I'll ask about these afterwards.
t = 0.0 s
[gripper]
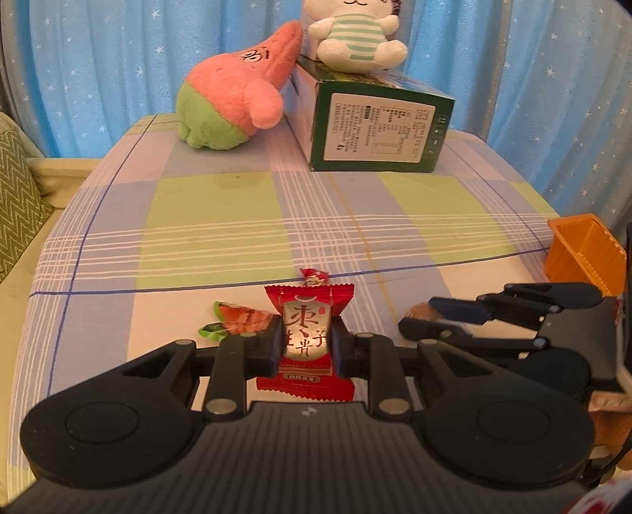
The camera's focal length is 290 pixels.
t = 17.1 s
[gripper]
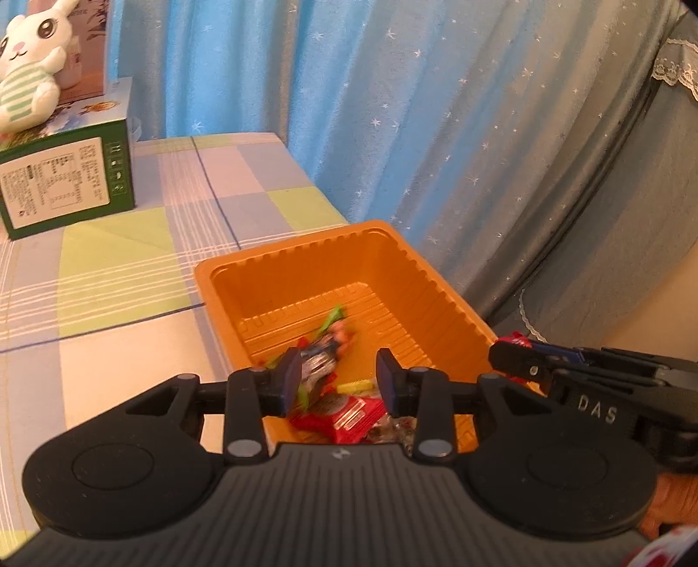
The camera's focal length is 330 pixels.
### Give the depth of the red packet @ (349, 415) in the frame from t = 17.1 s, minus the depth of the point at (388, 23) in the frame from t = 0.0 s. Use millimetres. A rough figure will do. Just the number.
-76

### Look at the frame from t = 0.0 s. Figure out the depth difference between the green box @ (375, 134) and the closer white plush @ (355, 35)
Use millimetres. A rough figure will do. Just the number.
74

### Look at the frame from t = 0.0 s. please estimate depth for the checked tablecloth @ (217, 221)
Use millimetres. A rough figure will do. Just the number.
303

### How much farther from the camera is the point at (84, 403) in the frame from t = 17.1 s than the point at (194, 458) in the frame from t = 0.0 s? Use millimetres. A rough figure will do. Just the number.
155

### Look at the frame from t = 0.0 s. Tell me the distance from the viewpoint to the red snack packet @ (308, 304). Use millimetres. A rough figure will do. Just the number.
150

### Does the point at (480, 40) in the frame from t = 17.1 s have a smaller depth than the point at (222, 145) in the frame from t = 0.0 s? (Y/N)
N.

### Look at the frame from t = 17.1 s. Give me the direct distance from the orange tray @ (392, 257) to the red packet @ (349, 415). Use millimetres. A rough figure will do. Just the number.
185

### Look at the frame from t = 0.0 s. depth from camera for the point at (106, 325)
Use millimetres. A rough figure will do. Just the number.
204

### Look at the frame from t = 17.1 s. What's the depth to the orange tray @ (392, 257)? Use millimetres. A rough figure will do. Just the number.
352

